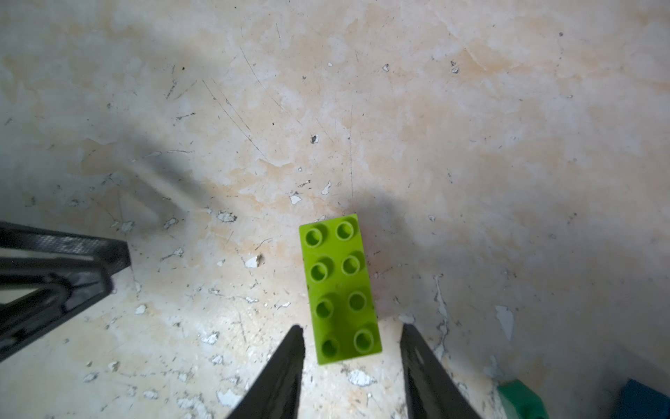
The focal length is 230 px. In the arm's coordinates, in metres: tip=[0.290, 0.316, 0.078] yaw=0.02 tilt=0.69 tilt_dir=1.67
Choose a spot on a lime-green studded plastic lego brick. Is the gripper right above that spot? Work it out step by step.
Lime-green studded plastic lego brick: pixel (339, 286)
Spot straight below the gripper: (348, 329)
Error right in the image ≈ -0.005 m
Error up in the image ≈ 0.017 m
Image right, in the arm's axes = (cos(yaw), sin(yaw)) = (cos(0.02), sin(0.02)) = (1.000, 0.020)
Image up, in the arm's axes = (-sin(yaw), cos(yaw)) = (-0.020, 1.000)
Move = error right × image right + error up × image up = -0.005 × (1.000, 0.020) + 0.017 × (-0.020, 1.000) = (-0.005, 0.017) m
Goal = tip + move = (0.290, 0.316) + (-0.005, 0.017) = (0.285, 0.333) m
Length of the move = √((-0.005)² + 0.017²) = 0.018 m
Lined up (within 0.02 m)? 0.018 < 0.02, so yes
